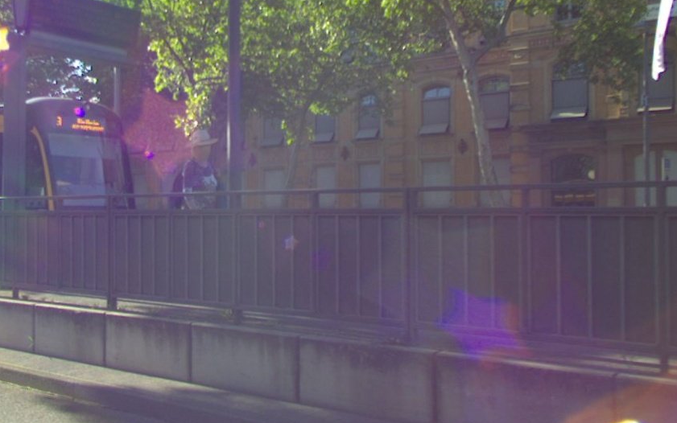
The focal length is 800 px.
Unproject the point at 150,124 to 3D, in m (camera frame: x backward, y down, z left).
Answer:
(-43.89, -4.76, 10.56)

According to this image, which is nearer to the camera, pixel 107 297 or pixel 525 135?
pixel 107 297

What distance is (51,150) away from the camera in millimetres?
14234

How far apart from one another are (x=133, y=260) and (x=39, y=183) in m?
8.03

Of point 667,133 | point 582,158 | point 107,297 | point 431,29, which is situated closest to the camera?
point 107,297

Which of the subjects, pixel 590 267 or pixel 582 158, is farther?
pixel 582 158

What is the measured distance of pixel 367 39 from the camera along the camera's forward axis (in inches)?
1456

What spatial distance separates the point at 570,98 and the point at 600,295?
35.9 m

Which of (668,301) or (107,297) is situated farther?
(107,297)

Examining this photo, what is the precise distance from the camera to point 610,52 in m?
28.8

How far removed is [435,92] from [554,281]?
134ft

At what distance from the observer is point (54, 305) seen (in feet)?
24.4

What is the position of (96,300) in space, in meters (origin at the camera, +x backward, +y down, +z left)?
(-6.68, 0.75, 2.08)

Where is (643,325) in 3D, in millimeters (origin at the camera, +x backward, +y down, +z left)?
(-4385, 559, -1525)

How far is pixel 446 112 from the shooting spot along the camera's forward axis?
4438cm

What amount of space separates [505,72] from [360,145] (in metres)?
8.86

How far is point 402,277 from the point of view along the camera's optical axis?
511cm

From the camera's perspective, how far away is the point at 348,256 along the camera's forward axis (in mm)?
5362

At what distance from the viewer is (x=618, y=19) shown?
98.4 ft

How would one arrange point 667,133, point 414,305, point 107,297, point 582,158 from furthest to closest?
point 582,158 > point 667,133 > point 107,297 > point 414,305

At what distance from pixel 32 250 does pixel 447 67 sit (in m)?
38.6

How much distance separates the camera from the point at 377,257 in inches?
206

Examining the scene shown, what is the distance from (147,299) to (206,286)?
2.32 ft
